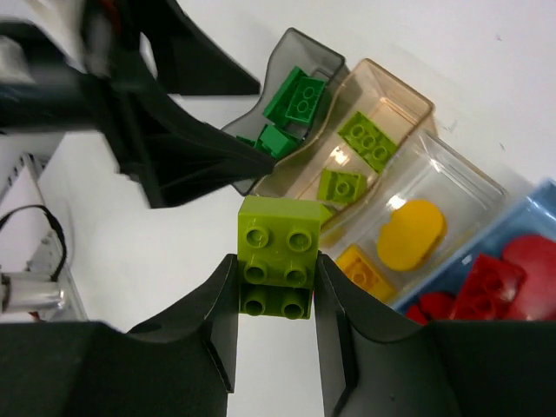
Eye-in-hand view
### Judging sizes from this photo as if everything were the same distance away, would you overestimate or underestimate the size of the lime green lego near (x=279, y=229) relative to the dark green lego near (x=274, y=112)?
Overestimate.

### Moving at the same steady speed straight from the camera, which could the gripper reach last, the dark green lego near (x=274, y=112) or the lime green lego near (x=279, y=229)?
The dark green lego.

